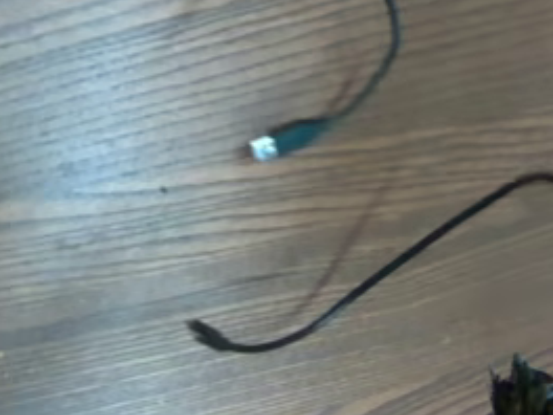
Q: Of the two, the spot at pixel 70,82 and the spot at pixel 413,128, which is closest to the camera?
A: The spot at pixel 70,82
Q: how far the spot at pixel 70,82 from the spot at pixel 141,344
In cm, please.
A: 16.0 cm
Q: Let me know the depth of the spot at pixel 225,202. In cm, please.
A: 42.0 cm
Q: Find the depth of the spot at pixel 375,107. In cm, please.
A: 45.9 cm
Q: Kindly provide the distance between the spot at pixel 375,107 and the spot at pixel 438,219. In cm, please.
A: 8.6 cm
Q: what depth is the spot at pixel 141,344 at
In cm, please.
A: 40.2 cm
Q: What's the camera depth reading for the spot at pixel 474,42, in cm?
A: 48.7 cm
